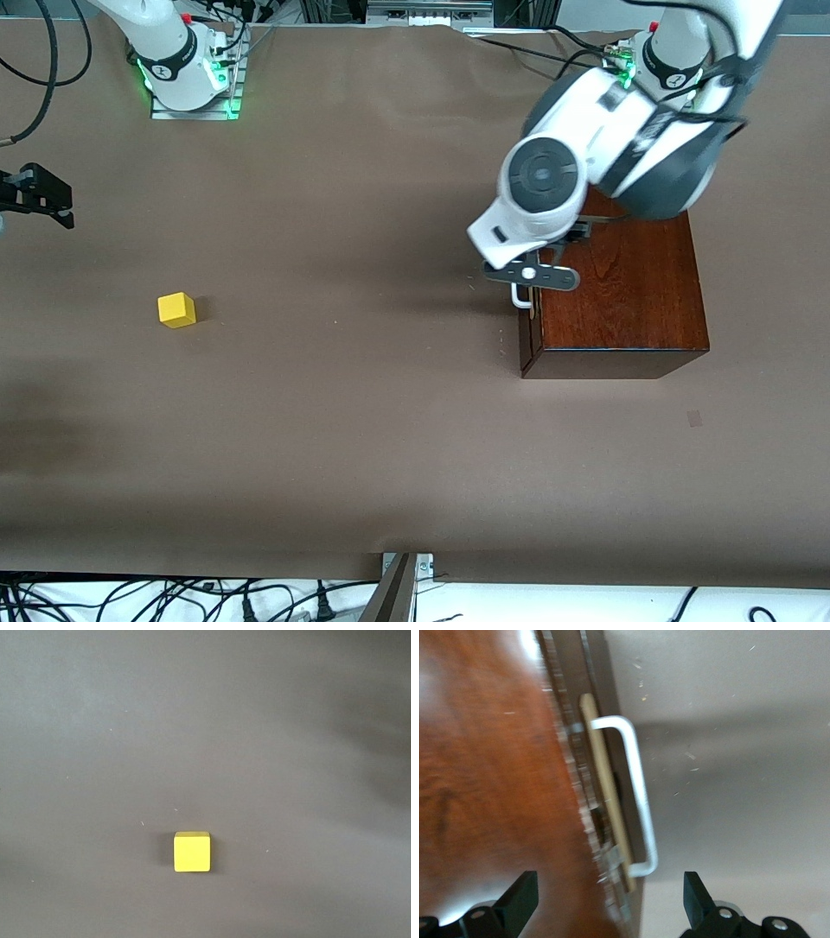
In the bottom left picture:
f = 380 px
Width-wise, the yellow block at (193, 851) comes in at 5.2 cm.
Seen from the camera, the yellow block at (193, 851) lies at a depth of 52.0 cm.
